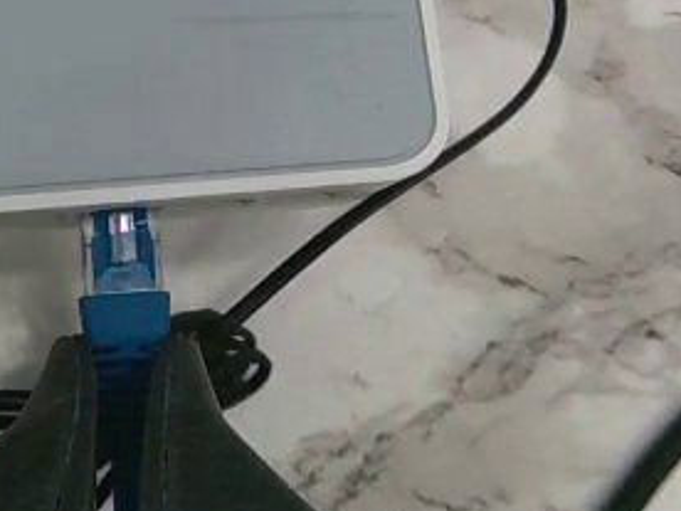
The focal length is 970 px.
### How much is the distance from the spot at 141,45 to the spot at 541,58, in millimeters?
From the spot at 141,45 to the spot at 541,58 it is 119 millimetres.

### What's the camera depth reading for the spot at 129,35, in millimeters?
The spot at 129,35 appears at a camera distance of 134 millimetres.

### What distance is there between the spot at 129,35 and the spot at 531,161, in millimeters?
distance from the spot at 129,35 to the spot at 531,161 is roughly 113 millimetres

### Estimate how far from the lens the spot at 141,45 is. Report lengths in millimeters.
From where the picture was taken, the spot at 141,45 is about 134 millimetres away.

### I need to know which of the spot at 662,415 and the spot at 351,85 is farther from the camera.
Of the spot at 662,415 and the spot at 351,85, the more remote from the camera is the spot at 662,415.

